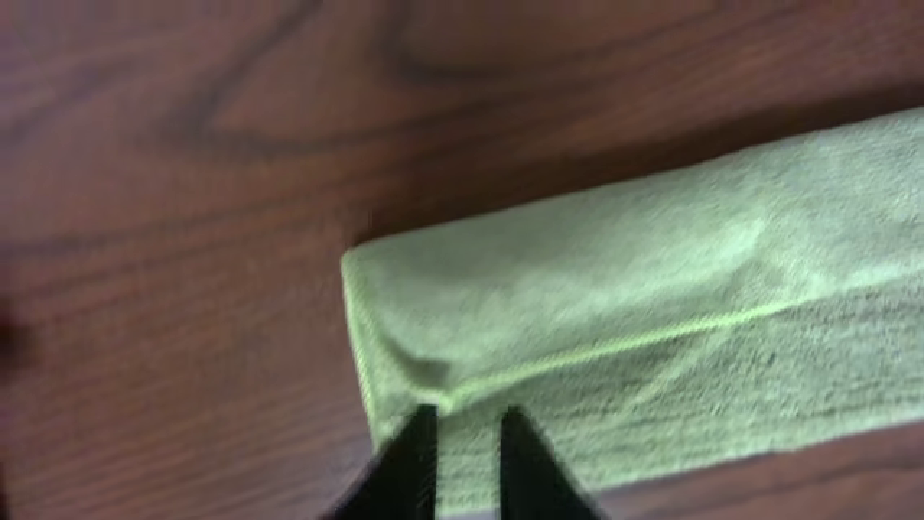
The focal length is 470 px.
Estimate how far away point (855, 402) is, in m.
0.18
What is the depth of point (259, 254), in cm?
19.6
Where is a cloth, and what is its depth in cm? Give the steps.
Position in the image: (650, 318)
Edge pixels: (626, 183), (692, 468)
Size in the image = √((692 - 626)² + (468 - 183)²) = 293 px
Actual size ≈ 11.6 cm
Distance = focal length × actual size / size in the image = 470 × 11.6 / 293 = 18.6 cm
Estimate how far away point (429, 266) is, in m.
0.19
